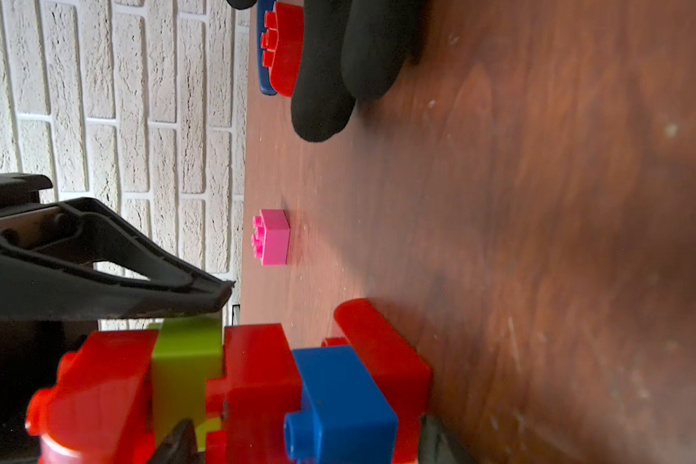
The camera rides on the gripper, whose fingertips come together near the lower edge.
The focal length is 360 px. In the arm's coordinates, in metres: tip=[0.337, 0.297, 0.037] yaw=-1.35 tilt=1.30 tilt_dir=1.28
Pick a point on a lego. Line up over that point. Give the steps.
Lego: pixel (261, 365)
Spot straight below the gripper: (314, 440)
Error right in the image ≈ -0.007 m
Error up in the image ≈ 0.017 m
Image right, in the arm's axes = (cos(yaw), sin(yaw)) = (cos(-1.35), sin(-1.35)) = (0.219, -0.976)
Image up, in the arm's axes = (-sin(yaw), cos(yaw)) = (0.976, 0.219)
Move = error right × image right + error up × image up = -0.007 × (0.219, -0.976) + 0.017 × (0.976, 0.219) = (0.015, 0.011) m
Target = tip + move = (0.337, 0.297) + (0.015, 0.011) = (0.352, 0.308) m
Length of the move = √(0.015² + 0.011²) = 0.019 m
Lined up before moving (within 0.02 m)? 0.019 < 0.02, so yes
